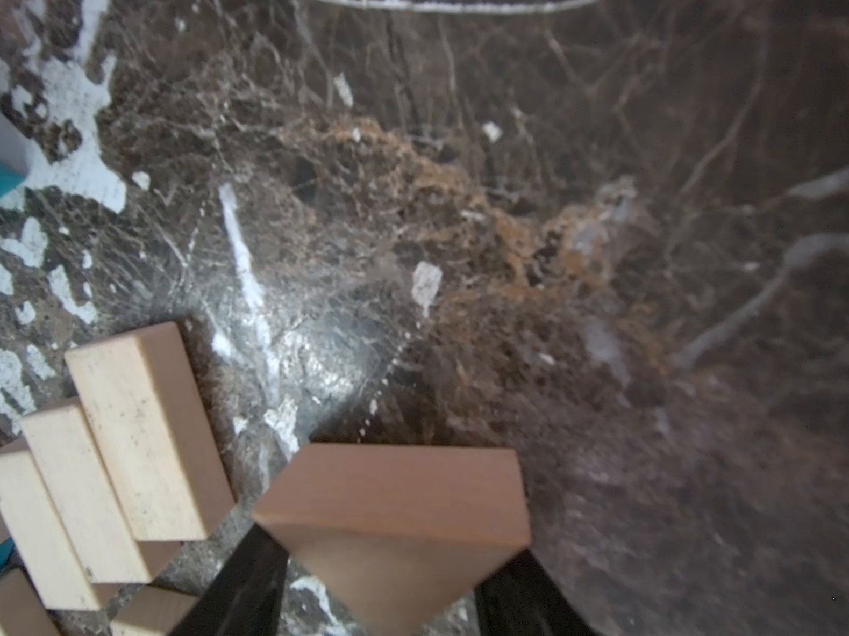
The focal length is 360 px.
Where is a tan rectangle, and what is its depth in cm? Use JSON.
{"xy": [117, 558], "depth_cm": 11.9}
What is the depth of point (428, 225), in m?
0.084
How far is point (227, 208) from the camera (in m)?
0.096
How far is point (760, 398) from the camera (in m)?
0.075
